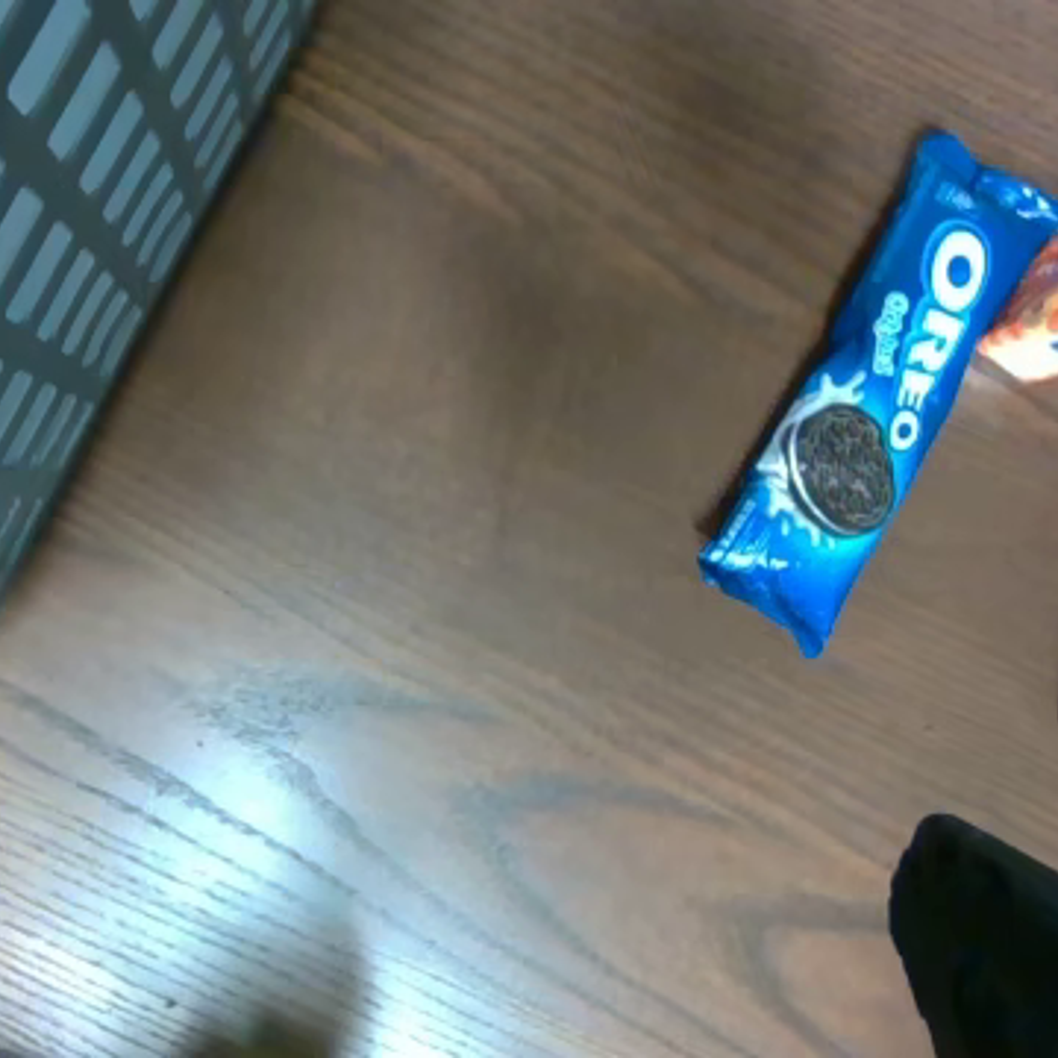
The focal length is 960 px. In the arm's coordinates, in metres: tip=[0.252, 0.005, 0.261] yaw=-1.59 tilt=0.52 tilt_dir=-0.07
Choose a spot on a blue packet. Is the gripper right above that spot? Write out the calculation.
Blue packet: at (974, 221)
Going straight down, the gripper lands at: (408, 663)
Error right in the image ~ 0.207 m
Error up in the image ~ 0.167 m
Image right, in the arm's axes = (cos(yaw), sin(yaw)) = (cos(-1.59), sin(-1.59)) = (-0.019, -1.000)
Image up, in the arm's axes = (-sin(yaw), cos(yaw)) = (1.000, -0.019)
Move = error right * image right + error up * image up = 0.207 * (-0.019, -1.000) + 0.167 * (1.000, -0.019) = (0.163, -0.210) m
Target = tip + move = (0.252, 0.005) + (0.163, -0.210) = (0.415, -0.205) m
Distance to move = sqrt(0.163**2 + (-0.210)**2) = 0.266 m
Lined up (within 0.02 m)? 0.266 >= 0.02, so no
